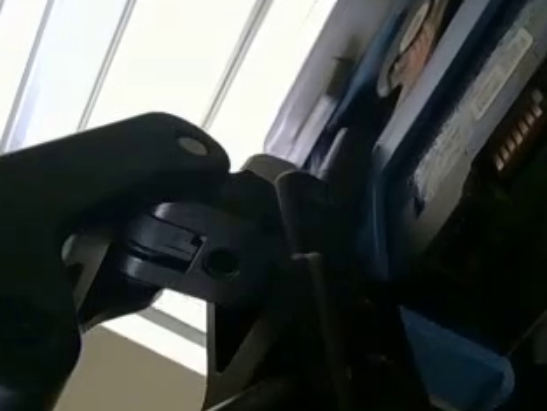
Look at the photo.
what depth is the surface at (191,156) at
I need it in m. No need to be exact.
Roughly 0.11 m

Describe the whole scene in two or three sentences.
A black jointed gripper extends from the left into the middle of a tilted, close-up view. Behind it is a bright white surface with parallel lines, above a beige area at the lower left. On the right are partly shadowed objects with blue and grey parts, including a rounded blue piece near the bottom.

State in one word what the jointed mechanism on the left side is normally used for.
Gripping

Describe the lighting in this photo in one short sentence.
The upper left is very bright and washed out, while much of the foreground is in deep shadow.

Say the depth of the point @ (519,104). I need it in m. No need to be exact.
Roughly 0.09 m

